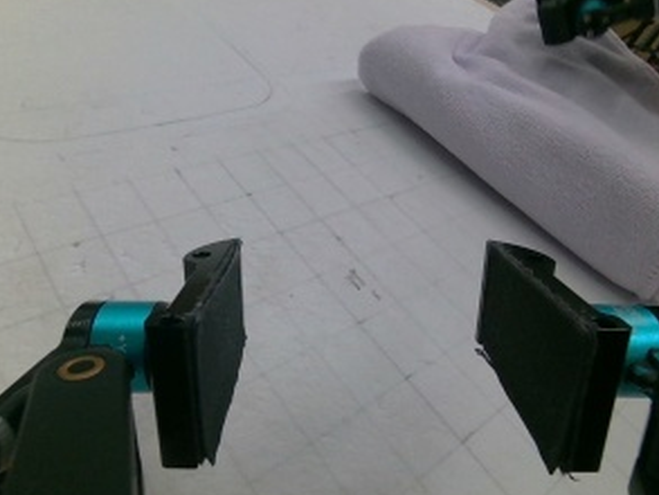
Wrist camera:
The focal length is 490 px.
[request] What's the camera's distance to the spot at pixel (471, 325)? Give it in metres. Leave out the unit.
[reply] 0.181
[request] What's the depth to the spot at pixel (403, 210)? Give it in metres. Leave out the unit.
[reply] 0.220
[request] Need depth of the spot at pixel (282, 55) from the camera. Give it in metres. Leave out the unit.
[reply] 0.300
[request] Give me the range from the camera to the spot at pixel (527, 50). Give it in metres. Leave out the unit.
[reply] 0.271
